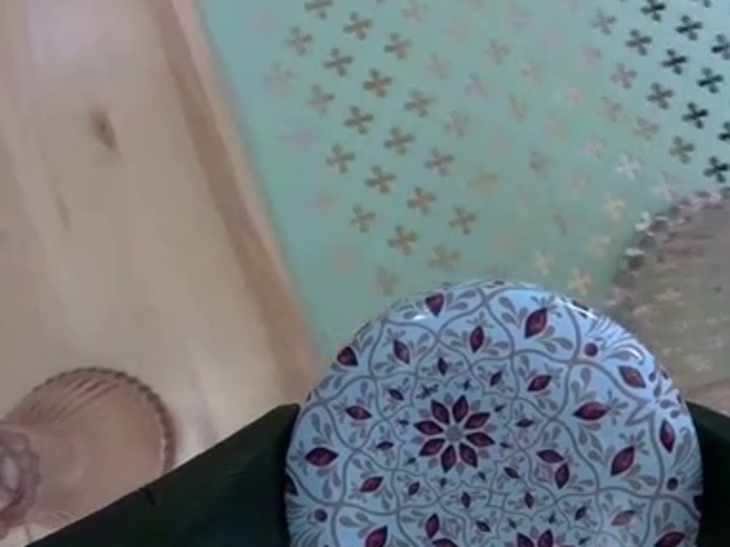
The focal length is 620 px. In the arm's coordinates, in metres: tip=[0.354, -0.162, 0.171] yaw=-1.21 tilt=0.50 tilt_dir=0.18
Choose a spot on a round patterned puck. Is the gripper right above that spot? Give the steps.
Round patterned puck: at (492, 481)
Spot straight below the gripper: (502, 441)
Gap right in the picture: about -0.006 m
Gap up in the picture: about -0.004 m
Picture right, in the arm's axes = (cos(yaw), sin(yaw)) = (cos(-1.21), sin(-1.21)) = (0.353, -0.936)
Picture up, in the arm's axes = (-sin(yaw), cos(yaw)) = (0.936, 0.353)
Move = gap right * picture right + gap up * picture up = -0.006 * (0.353, -0.936) + (-0.004) * (0.936, 0.353) = (-0.006, 0.004) m
New position = tip + move = (0.354, -0.162) + (-0.006, 0.004) = (0.348, -0.158) m
Distance to move = sqrt((-0.006)^2 + 0.004^2) = 0.007 m
Lined up (within 0.02 m)? 0.007 < 0.02, so yes
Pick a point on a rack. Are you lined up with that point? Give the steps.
Rack: at (597, 126)
Spot straight below the gripper: (502, 441)
Gap right in the picture: about 0.035 m
Gap up in the picture: about 0.082 m
Picture right, in the arm's axes = (cos(yaw), sin(yaw)) = (cos(-1.21), sin(-1.21)) = (0.353, -0.936)
Picture up, in the arm's axes = (-sin(yaw), cos(yaw)) = (0.936, 0.353)
Move = gap right * picture right + gap up * picture up = 0.035 * (0.353, -0.936) + 0.082 * (0.936, 0.353) = (0.089, -0.004) m
New position = tip + move = (0.354, -0.162) + (0.089, -0.004) = (0.443, -0.166) m
Distance to move = sqrt(0.089^2 + (-0.004)^2) = 0.089 m
Lined up (within 0.02 m)? 0.089 >= 0.02, so no
